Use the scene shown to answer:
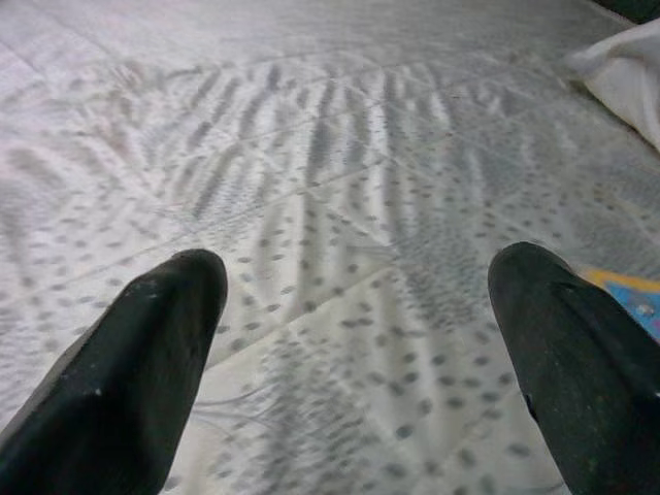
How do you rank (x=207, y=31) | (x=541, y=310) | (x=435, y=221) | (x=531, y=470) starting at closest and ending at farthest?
(x=541, y=310)
(x=531, y=470)
(x=435, y=221)
(x=207, y=31)

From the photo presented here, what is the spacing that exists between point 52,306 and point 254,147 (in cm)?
21.3

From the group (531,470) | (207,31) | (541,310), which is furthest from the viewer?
(207,31)

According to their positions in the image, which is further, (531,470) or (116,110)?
(116,110)

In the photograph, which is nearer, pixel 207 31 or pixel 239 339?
pixel 239 339

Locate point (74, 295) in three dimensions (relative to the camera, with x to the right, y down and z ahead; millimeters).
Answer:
(-149, 28, 241)

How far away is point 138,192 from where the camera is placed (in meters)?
0.321

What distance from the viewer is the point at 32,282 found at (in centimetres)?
24.7

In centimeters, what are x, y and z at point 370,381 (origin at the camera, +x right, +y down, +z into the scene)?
(1.9, 6.7, 21.1)

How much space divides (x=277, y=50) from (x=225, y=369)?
53.3cm

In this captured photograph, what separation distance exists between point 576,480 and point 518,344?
0.026m

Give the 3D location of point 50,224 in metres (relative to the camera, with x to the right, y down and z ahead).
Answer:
(-0.195, -0.016, 0.287)

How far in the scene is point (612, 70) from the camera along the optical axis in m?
0.492

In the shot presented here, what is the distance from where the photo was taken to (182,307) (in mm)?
75

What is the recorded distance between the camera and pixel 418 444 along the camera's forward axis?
188mm

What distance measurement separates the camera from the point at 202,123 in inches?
16.42

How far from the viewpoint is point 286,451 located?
0.182 m

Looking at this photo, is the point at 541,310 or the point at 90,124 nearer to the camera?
the point at 541,310

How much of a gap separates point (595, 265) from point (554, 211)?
0.209 ft

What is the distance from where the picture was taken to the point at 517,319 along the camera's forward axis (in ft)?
0.286

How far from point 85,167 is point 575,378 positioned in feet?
1.246

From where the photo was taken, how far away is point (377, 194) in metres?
0.340

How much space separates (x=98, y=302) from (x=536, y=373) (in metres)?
0.234
